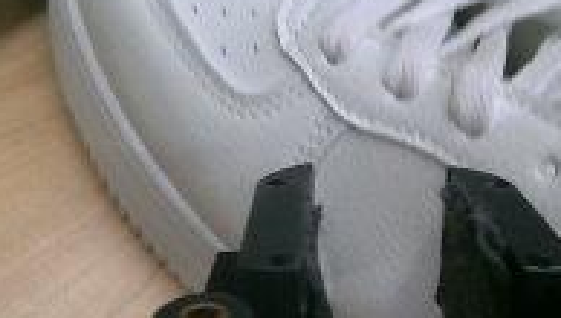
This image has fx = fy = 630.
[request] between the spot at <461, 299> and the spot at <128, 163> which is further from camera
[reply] The spot at <128, 163>.
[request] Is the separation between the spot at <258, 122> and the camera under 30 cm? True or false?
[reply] True.
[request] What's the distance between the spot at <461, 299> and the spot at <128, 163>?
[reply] About 9.4 cm.
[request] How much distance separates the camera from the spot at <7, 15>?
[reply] About 19.6 cm.
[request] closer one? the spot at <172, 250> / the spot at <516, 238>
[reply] The spot at <516, 238>.
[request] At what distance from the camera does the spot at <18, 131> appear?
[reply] About 17.9 cm.
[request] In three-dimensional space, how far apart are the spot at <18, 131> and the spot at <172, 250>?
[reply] About 5.7 cm.
